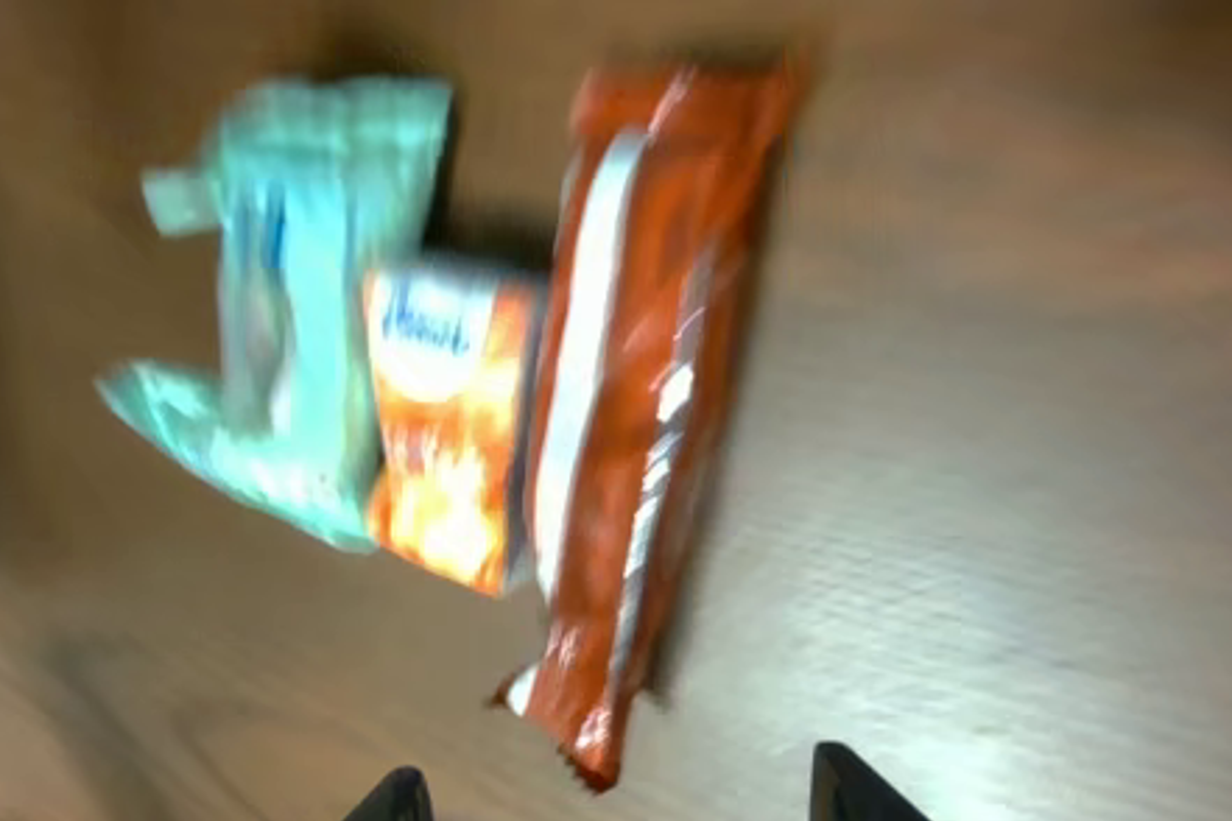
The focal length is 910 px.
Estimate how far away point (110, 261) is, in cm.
31.8
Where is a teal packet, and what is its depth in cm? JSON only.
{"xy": [308, 185], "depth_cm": 21.2}
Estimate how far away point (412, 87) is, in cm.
22.8
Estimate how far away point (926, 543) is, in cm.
19.5
